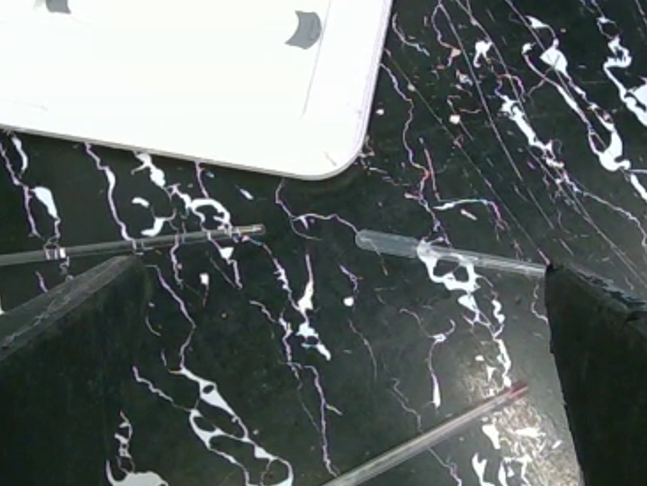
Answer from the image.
From where this photo was taken, how far away is the thin red-tipped rod @ (366, 469) in cm? Digits only.
39.6
From where this photo was taken, how far away is the surface at (372, 174) in cm? Digits only.
43.8
From where this photo was taken, how far away is the surface at (630, 391) in cm? Digits only.
10.4
From where this photo was taken, how far away is the surface at (144, 391) in cm? Digits only.
42.0
